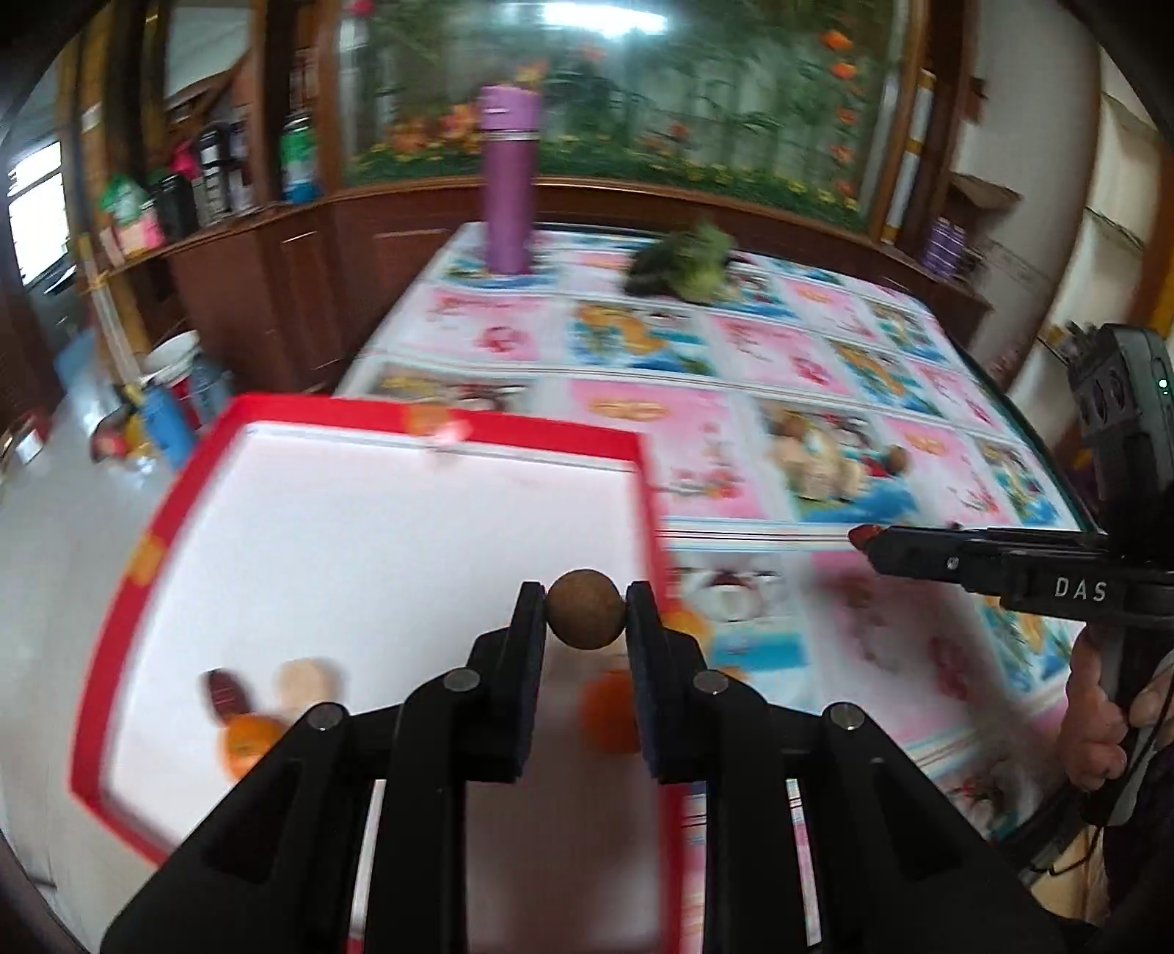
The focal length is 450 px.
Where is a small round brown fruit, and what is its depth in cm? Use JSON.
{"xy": [585, 604], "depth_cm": 11.0}
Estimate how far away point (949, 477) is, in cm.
30.5
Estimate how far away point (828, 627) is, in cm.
20.5
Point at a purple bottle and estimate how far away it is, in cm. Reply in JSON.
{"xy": [511, 111], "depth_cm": 33.3}
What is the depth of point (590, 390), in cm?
32.6
